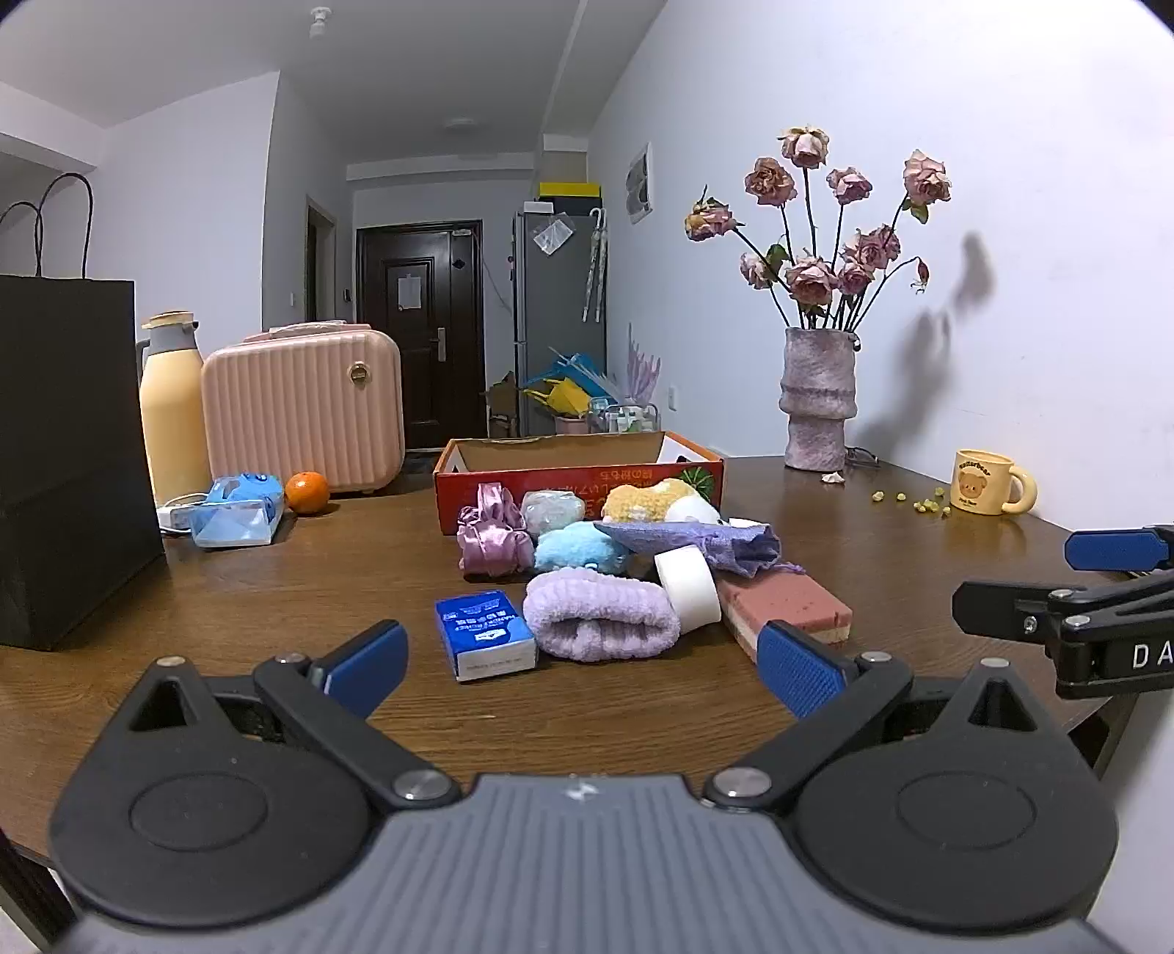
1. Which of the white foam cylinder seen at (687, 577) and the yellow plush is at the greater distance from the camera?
The yellow plush
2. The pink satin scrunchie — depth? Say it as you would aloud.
Forty-six centimetres
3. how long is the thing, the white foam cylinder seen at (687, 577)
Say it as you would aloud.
Six centimetres
